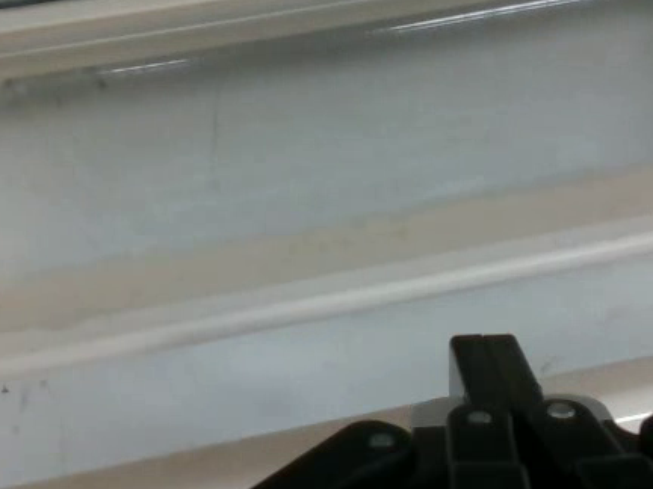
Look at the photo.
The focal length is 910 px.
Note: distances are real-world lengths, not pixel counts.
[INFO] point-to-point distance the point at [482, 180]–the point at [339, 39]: 9.9 cm.
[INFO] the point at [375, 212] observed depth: 40.8 cm.
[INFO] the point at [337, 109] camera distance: 42.8 cm.
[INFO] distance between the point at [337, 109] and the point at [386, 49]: 4.1 cm.
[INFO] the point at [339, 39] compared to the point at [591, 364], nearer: The point at [591, 364].
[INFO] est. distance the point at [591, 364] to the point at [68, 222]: 23.3 cm.
